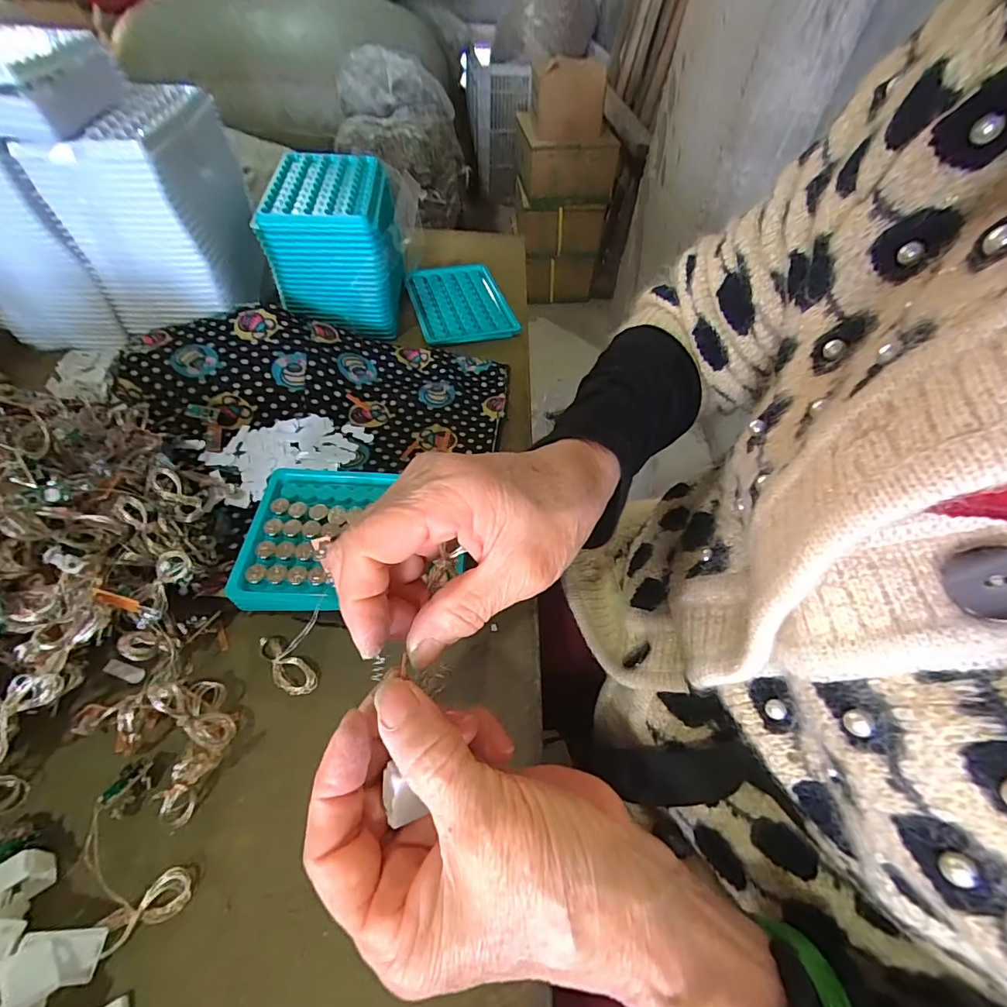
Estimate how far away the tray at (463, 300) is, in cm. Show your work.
Endpoints: (407, 276), (521, 331)
True span ≈ 13.2 cm
Span in pixels = √((521 - 407)² + (331 - 276)²) = 127 px
Focal length ≈ 470 px
Depth = focal length × true span / span in pixels = 470 × 13.2 / 127 = 48.9 cm
